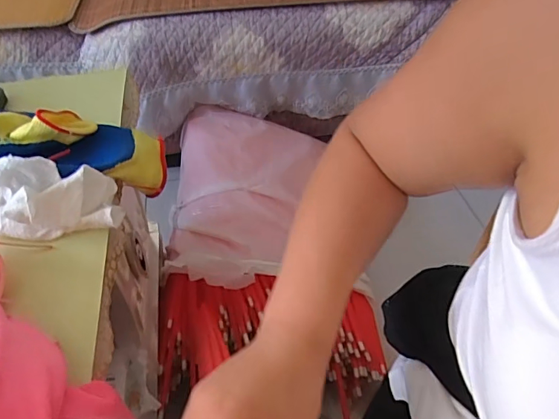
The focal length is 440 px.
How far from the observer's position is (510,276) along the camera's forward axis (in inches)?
10.25

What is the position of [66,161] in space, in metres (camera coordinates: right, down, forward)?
(-0.239, -0.054, 0.469)

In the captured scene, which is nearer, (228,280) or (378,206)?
(378,206)

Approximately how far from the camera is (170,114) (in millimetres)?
978

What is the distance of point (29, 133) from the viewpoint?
0.461 metres

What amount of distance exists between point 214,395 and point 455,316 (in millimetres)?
196

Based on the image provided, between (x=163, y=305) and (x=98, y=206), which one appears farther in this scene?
(x=163, y=305)

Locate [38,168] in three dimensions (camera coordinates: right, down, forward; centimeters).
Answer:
(-24.2, -4.1, 42.0)

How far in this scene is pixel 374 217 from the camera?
0.373m

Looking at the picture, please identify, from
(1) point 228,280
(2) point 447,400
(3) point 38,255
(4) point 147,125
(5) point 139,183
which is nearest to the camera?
(2) point 447,400

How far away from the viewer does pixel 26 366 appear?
297mm

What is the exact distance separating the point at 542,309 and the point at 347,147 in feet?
0.630

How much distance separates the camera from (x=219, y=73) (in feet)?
3.042

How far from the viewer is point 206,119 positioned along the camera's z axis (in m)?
1.003

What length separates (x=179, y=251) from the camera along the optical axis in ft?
2.766

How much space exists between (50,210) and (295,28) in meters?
0.672

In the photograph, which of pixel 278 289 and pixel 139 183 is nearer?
pixel 278 289

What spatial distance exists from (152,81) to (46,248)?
56.9 centimetres

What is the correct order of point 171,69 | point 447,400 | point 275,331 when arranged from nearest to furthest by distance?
point 275,331 → point 447,400 → point 171,69

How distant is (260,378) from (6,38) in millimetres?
953

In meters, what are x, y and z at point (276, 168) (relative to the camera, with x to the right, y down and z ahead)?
(-0.009, -0.091, 0.929)

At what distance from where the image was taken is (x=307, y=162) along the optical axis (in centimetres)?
96.5

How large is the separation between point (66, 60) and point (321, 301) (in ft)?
2.888
